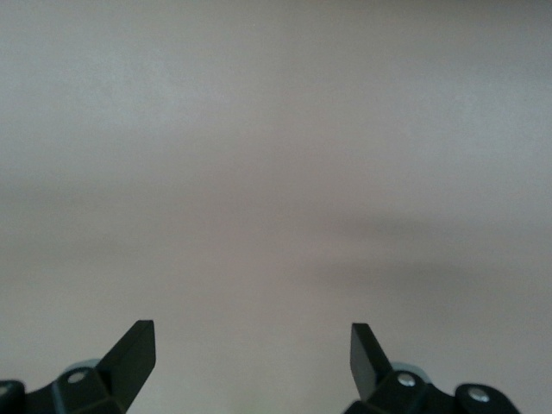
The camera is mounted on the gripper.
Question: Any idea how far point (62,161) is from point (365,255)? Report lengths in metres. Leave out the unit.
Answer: 0.515

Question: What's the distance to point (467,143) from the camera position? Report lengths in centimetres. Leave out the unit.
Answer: 52.1

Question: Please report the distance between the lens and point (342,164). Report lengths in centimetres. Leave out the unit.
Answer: 52.9

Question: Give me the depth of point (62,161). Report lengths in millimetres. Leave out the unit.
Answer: 531

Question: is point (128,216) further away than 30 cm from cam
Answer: yep

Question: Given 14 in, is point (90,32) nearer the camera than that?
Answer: nope

